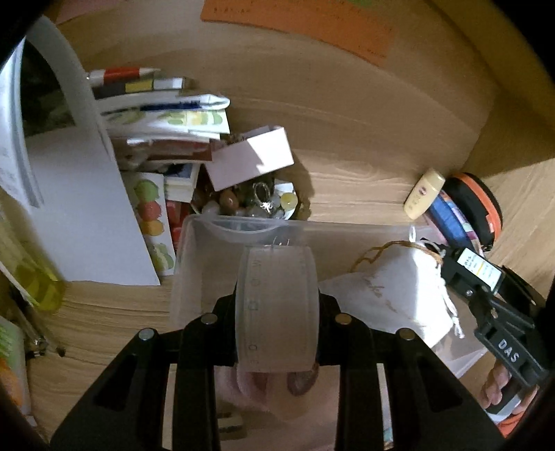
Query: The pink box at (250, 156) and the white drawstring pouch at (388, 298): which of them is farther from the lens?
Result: The pink box.
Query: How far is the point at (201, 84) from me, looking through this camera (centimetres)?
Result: 17 centimetres.
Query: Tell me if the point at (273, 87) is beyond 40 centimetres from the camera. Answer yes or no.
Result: No.
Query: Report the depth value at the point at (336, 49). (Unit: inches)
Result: 6 inches.
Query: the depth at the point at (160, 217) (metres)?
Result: 0.14 metres.
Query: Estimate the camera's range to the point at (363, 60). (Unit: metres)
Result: 0.17 metres.
